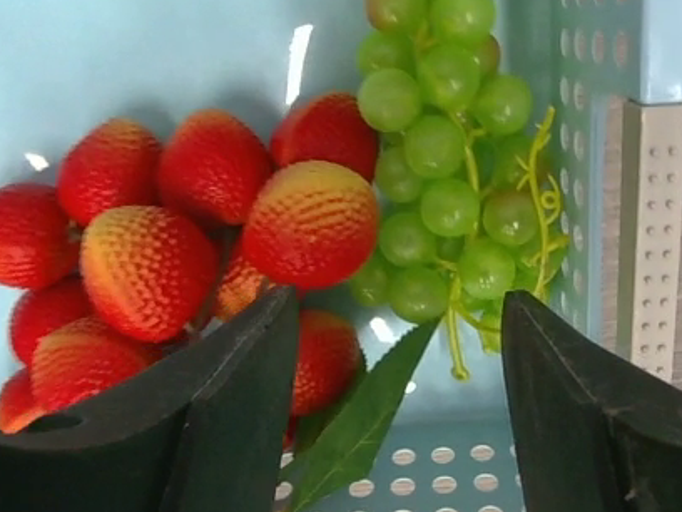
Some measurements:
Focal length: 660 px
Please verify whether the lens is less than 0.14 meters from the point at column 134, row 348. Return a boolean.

False

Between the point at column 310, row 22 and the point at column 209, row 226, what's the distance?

About 0.077 meters

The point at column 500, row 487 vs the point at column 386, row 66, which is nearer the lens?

The point at column 386, row 66

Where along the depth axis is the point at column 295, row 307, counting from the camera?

About 0.142 meters

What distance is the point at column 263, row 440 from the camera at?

About 0.114 meters

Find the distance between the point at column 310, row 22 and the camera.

About 0.220 meters

